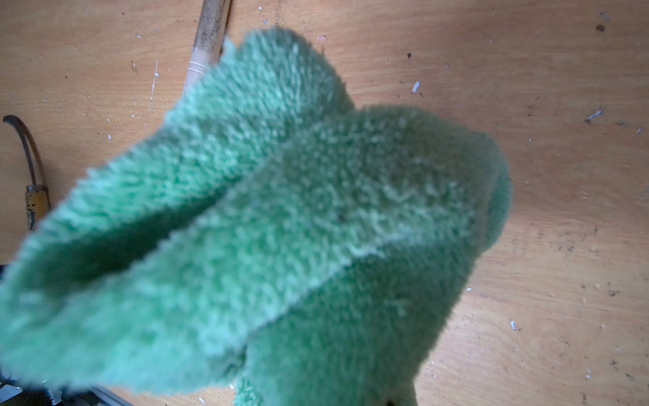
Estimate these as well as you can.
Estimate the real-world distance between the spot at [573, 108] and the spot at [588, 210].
2.4 inches

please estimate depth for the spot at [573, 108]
5.7 inches

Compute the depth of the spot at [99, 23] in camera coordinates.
12.3 inches

